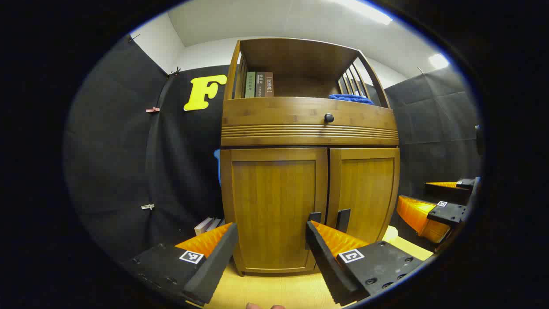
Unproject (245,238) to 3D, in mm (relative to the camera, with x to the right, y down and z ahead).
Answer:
(-81, 278, 336)

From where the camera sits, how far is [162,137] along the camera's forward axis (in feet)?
2.331

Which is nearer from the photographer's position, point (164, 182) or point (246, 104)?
point (246, 104)

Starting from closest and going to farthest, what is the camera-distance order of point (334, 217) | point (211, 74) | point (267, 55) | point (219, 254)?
point (219, 254), point (334, 217), point (267, 55), point (211, 74)

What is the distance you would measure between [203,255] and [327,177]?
33.9 centimetres

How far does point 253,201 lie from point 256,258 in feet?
0.786

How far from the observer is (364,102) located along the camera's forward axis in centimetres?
40.5

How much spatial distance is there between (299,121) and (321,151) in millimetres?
106

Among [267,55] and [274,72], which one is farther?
[274,72]

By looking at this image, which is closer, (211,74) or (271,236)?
(271,236)

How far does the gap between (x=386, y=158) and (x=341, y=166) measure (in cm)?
17.7

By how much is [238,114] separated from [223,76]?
735mm

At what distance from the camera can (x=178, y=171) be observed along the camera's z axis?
723 millimetres

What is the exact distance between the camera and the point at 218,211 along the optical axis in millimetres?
747

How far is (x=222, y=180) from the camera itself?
338mm

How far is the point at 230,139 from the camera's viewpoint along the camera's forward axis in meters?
0.347

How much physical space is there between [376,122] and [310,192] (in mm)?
317

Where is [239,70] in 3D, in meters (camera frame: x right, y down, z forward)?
(-0.146, -0.413, 0.493)

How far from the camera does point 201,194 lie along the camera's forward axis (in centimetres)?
74.2

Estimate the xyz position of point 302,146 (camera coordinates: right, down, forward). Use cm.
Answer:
(7.1, -2.3, 35.5)

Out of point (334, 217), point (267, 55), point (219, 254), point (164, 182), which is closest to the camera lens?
point (219, 254)

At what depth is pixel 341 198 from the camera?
1.098 feet

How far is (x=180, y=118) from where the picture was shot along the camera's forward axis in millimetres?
749
